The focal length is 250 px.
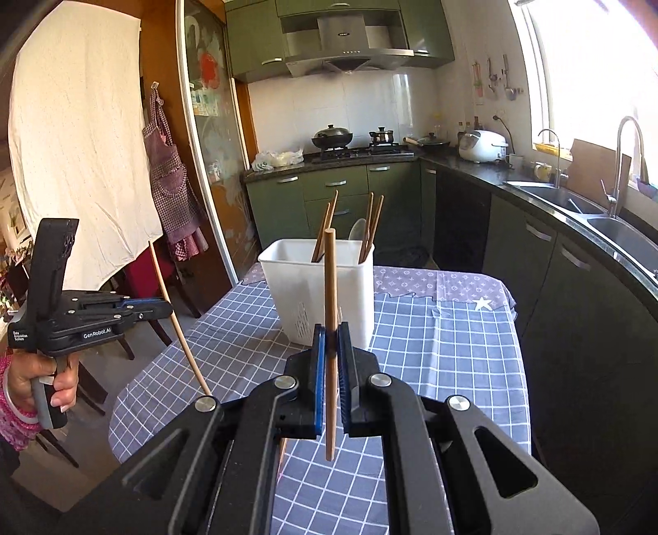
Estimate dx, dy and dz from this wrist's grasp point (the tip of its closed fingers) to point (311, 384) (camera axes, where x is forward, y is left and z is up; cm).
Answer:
(-4.9, 0.6, -0.2)

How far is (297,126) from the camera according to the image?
195.6 centimetres

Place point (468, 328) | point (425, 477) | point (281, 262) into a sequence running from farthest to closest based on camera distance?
point (468, 328) > point (281, 262) > point (425, 477)

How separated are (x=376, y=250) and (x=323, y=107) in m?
1.336

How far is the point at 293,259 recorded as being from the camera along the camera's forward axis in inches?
14.54

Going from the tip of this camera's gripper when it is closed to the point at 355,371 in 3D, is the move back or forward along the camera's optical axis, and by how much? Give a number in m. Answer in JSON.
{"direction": "back", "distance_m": 0.045}

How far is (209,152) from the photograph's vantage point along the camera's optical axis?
1230 millimetres

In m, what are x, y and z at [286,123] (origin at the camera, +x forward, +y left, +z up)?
(1.938, 0.352, 1.303)

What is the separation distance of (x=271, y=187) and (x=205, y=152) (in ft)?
2.020

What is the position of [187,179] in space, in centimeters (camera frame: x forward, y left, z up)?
(113.1, 73.8, 48.8)

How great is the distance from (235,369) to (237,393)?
0.050m

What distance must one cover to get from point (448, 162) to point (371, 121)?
98.1cm

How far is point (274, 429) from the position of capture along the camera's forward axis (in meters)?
0.061

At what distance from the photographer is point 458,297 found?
43.2cm

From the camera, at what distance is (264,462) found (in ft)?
0.158

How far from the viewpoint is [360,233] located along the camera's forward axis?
0.319 meters

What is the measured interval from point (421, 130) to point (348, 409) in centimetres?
246.7

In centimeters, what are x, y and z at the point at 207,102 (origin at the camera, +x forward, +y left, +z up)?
(115.0, 71.5, 101.8)

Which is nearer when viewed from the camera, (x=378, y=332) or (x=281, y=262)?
(x=281, y=262)

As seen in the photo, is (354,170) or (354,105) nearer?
(354,170)

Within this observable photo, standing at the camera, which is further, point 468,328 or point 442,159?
point 442,159

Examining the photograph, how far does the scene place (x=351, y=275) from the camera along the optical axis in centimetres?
28.2

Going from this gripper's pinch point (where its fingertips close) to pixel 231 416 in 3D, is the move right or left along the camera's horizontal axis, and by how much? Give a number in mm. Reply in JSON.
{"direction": "left", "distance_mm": 32}

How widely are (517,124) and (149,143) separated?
2156mm

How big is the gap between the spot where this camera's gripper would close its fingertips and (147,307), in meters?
0.188

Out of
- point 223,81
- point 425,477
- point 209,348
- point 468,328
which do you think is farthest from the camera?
point 223,81

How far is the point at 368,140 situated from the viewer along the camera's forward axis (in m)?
2.021
